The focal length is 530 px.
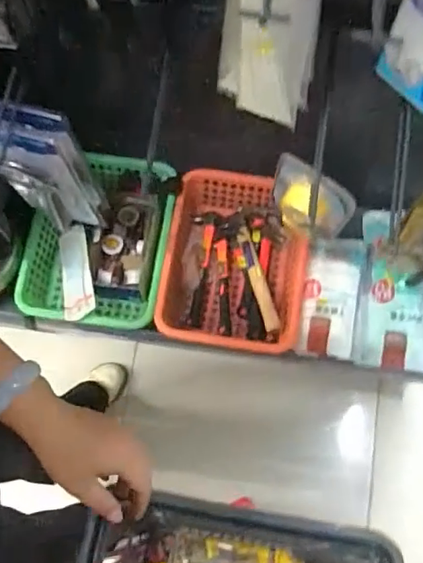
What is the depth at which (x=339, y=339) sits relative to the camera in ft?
3.509

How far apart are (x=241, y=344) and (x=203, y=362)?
237 millimetres

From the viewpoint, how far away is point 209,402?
1.219m

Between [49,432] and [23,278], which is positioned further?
[23,278]

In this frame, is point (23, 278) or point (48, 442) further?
point (23, 278)

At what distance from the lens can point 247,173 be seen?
3.754 ft

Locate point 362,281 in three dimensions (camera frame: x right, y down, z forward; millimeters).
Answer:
(309, 11, 1110)

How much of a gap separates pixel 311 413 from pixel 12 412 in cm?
88.6

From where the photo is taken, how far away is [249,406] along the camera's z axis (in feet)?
3.952

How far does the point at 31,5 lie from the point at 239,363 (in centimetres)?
81.6

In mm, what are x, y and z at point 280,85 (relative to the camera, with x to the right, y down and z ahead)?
(88, -245, 736)

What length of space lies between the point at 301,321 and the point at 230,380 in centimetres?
25.3

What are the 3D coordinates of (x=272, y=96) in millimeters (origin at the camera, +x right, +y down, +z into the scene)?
(80, -236, 750)

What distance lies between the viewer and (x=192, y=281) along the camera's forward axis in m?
1.150

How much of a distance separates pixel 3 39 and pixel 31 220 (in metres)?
0.396

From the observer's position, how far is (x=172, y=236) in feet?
3.709

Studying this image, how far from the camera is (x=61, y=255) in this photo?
1.170 metres

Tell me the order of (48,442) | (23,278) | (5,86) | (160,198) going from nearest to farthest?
(48,442) → (5,86) → (23,278) → (160,198)

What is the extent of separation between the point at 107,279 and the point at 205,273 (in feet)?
0.682

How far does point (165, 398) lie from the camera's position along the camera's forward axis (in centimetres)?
122.2

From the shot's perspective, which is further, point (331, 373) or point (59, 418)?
point (331, 373)

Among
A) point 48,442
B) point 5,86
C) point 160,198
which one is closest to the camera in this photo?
point 48,442

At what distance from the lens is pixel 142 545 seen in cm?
68.3
